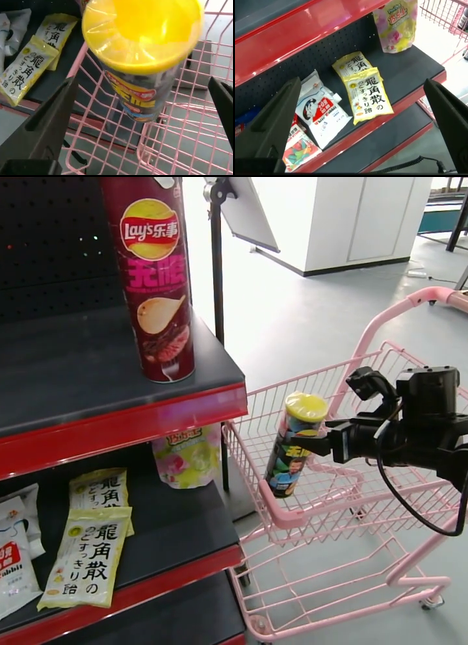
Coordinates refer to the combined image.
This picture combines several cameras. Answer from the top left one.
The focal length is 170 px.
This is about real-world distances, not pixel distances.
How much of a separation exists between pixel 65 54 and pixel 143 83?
45.2cm

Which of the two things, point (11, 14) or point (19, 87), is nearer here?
point (19, 87)

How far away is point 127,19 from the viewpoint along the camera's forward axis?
0.096 metres

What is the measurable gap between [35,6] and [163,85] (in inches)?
24.06

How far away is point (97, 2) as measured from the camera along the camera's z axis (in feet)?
0.337

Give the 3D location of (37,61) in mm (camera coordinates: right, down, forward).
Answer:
(-223, -75, 506)

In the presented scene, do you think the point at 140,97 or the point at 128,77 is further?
the point at 140,97

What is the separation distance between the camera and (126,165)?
33.22 inches

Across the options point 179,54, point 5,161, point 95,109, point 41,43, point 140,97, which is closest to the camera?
point 5,161

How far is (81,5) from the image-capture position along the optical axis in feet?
1.273

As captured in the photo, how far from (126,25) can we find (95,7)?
0.024m

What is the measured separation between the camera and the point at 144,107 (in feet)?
0.561

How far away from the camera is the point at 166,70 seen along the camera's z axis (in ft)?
0.313

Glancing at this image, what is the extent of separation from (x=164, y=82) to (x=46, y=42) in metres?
0.502

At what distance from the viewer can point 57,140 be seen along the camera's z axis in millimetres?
90

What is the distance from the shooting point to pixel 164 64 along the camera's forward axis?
0.089 m

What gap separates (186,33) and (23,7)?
68.5 cm

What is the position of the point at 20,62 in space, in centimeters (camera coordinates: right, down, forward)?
(-27.9, -7.4, 52.4)

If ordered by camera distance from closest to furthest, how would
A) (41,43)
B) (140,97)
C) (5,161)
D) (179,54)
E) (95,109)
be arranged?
1. (5,161)
2. (179,54)
3. (140,97)
4. (95,109)
5. (41,43)

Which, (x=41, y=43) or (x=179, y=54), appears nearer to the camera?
(x=179, y=54)

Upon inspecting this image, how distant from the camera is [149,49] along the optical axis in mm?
91

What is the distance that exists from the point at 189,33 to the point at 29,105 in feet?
1.673

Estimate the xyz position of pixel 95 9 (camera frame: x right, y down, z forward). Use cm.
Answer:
(-1.2, -4.6, 10.2)
